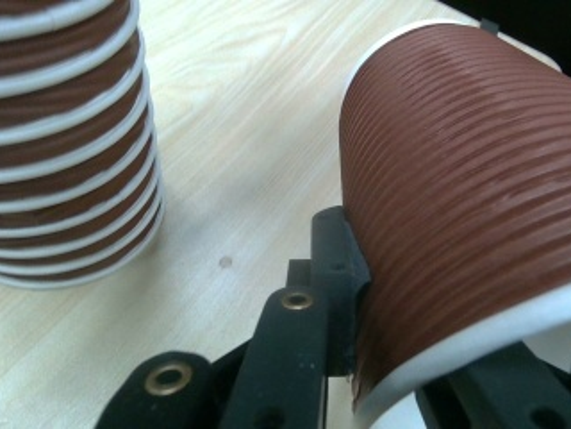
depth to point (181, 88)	26.1 cm
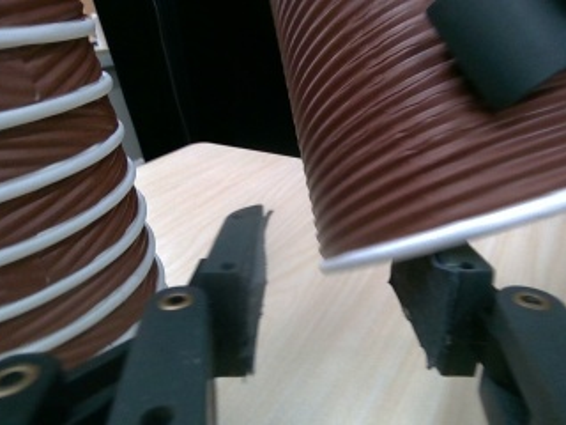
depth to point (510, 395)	6.8 cm
